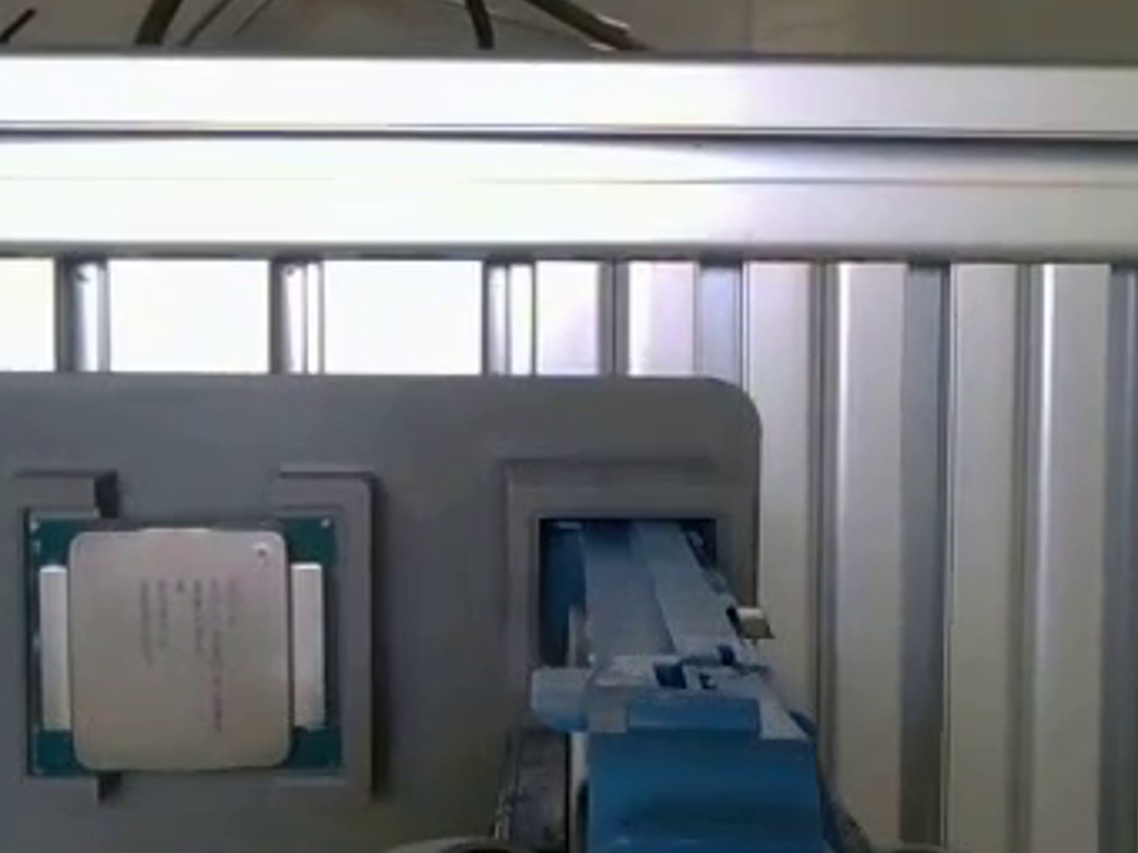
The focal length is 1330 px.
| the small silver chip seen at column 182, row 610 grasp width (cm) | 3.8 |
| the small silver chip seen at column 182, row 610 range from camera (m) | 0.226 |
